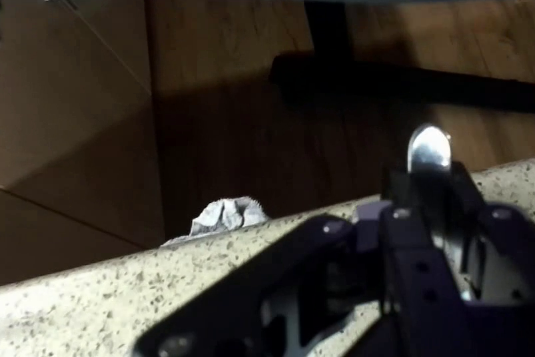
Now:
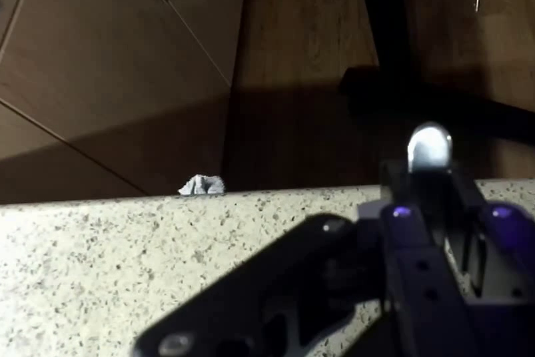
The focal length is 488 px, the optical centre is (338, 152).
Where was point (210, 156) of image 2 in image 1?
[150, 170]
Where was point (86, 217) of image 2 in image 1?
[138, 276]
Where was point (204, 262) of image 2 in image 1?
hidden
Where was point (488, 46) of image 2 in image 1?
[405, 16]
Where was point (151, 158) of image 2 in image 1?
[94, 187]
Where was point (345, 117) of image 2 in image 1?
[280, 107]
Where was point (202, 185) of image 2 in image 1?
[237, 209]
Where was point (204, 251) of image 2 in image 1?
hidden
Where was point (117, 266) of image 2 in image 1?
hidden
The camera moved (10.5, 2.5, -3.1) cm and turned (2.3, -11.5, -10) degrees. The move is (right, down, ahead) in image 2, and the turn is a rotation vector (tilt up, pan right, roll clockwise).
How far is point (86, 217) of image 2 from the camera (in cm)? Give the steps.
Same point in image 1: (138, 276)
Lens distortion: small
Without the rotation = (138, 276) rotated by (-2.3, 11.5, 10) degrees = (225, 262)
Disparity in x = 225 − 86 = 139 px
Pixels from centre = 225 − 338 = -113 px
Depth = (focal length × move right − pixels from centre × move ahead) ÷ disparity = (488 × 10.5 − (-113) × (-3.1)) ÷ 139 = (5124 − 350.3) ÷ 139 = 4773.7 ÷ 139 = 34.3 cm
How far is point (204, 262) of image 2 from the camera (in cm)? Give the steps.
Same point in image 1: hidden, so can't triangulate
Depth ≈ 31.3 cm
